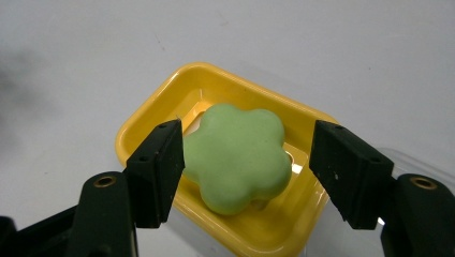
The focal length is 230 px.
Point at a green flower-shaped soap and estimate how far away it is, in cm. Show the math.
Position in the image: (236, 155)
Opposite edges: (237, 108), (237, 213)
Apparent size = 213 - 108 = 105 px
Real size: about 5.9 cm
Distance = focal length * real size / apparent size = 230 * 5.9 / 105 = 12.9 cm
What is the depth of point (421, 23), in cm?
21.6
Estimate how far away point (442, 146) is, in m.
0.156
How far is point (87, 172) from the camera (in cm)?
18.2
